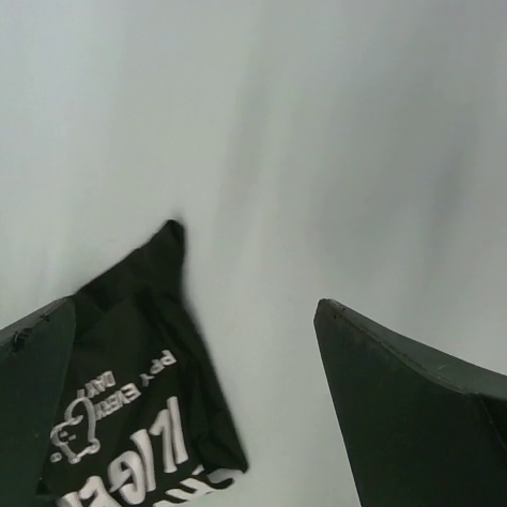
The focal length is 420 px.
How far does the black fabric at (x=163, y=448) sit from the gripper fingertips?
Approximately 8.6 in

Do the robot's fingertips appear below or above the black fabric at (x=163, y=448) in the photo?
Above

